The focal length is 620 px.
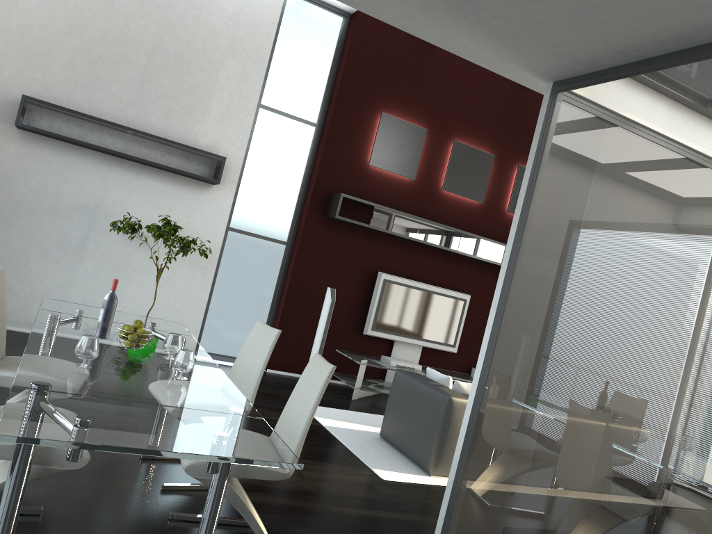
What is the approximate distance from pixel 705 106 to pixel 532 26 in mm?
819

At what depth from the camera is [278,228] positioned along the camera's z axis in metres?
7.52

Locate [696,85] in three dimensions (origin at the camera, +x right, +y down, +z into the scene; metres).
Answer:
(1.42, -0.76, 2.58)

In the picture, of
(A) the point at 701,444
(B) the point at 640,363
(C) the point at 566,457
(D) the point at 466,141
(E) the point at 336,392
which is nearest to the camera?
(A) the point at 701,444

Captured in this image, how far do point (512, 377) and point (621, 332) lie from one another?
0.69m

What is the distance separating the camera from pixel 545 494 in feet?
9.18

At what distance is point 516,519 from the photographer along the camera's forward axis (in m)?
2.92

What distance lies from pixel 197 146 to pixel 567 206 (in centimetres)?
479

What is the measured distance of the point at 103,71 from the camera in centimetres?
637

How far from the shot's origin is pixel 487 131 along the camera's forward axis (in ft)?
27.5

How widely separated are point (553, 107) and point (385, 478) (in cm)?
281

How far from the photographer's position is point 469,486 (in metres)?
3.26

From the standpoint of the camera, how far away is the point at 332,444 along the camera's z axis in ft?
16.6

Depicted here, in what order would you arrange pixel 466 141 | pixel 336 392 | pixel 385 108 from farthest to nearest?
pixel 466 141 → pixel 385 108 → pixel 336 392

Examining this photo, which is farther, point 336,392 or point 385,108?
point 385,108

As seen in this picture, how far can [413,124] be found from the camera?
309 inches

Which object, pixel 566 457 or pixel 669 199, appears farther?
pixel 566 457

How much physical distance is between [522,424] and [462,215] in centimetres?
555

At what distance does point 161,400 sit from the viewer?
2435mm

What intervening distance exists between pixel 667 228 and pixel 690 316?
40cm

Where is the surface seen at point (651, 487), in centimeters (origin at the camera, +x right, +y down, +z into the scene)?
(112, 84, 234)

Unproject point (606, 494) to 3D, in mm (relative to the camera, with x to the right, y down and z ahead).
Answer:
(1022, 925, 2514)
